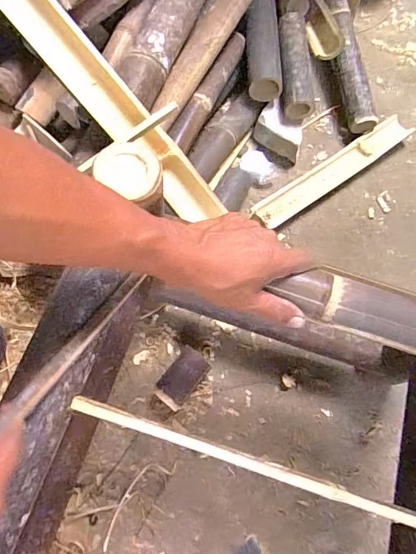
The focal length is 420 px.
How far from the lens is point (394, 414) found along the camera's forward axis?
0.793 meters

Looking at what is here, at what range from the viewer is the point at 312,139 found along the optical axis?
97.8 centimetres

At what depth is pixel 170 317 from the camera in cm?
83.0

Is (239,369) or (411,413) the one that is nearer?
(411,413)

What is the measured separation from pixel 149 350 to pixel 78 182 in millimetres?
567

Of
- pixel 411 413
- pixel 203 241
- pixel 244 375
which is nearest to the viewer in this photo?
pixel 203 241

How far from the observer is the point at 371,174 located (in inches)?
37.15

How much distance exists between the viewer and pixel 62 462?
516 mm

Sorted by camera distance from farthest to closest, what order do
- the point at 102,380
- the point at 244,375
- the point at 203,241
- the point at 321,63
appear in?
the point at 321,63 > the point at 244,375 > the point at 102,380 > the point at 203,241

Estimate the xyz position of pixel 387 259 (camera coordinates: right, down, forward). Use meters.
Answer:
(0.380, -0.038, 0.894)

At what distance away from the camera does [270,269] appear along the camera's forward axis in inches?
15.52

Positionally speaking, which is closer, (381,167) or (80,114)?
(80,114)

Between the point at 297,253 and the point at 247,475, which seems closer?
the point at 297,253

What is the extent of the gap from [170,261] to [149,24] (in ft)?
2.026

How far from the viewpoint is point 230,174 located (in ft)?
2.962

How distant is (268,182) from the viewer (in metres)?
0.926

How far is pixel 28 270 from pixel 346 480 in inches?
27.56

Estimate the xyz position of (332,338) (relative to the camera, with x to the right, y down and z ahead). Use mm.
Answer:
(208, 101, 709)

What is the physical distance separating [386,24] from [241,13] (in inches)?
18.72

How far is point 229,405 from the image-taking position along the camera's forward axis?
794mm

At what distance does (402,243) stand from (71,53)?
2.464 feet

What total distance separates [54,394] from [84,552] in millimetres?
476

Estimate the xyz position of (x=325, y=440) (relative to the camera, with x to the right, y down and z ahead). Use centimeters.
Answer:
(21.2, 29.4, 78.0)
